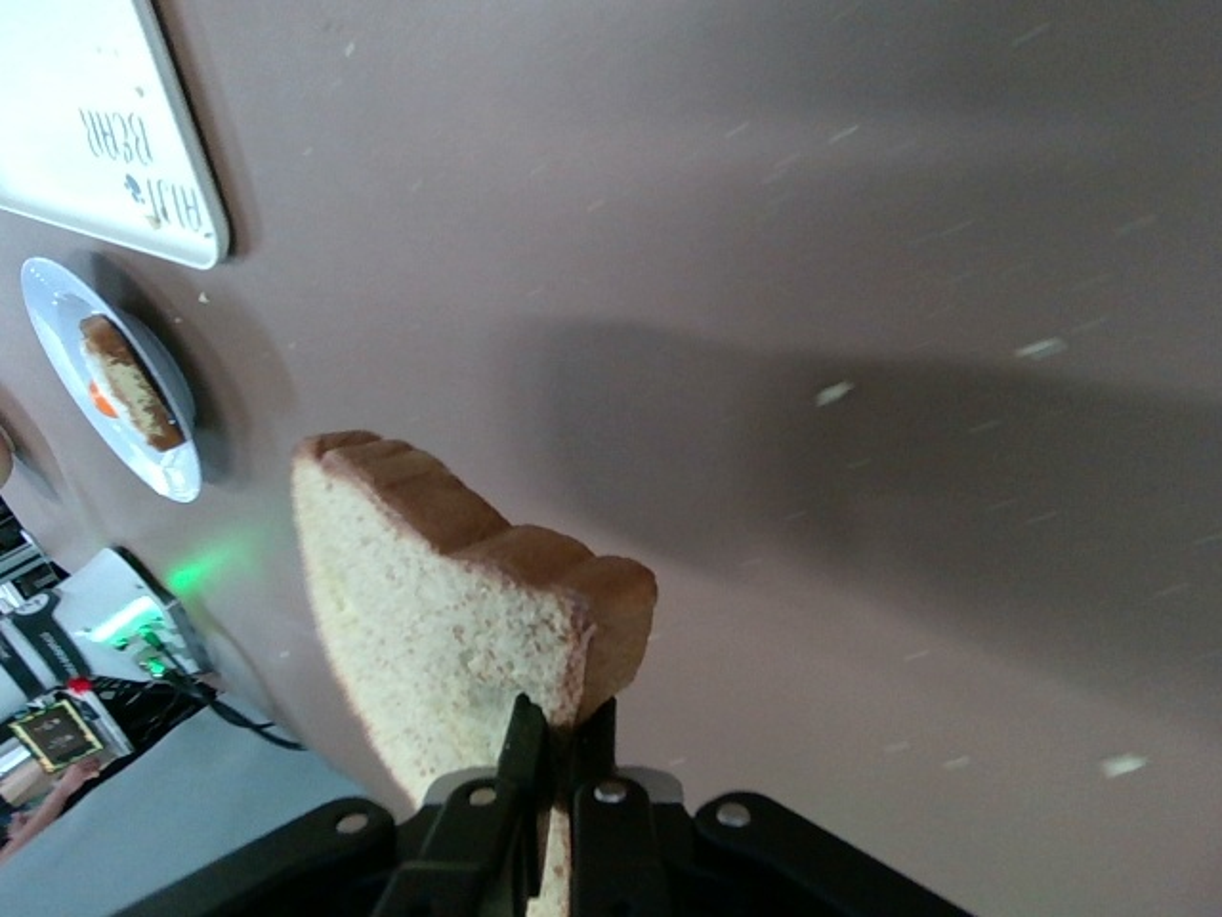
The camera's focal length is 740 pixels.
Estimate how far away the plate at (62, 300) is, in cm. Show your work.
Actual span ≈ 19.9 cm
Opposite edges: (36, 259), (200, 484)
Apparent span = √((200 - 36)² + (484 - 259)²) = 278 px
Distance from the camera = focal length · actual span / apparent span = 740 · 19.9 / 278 = 53.0 cm
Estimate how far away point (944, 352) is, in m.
0.229
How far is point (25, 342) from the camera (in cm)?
77.7
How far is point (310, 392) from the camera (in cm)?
47.5
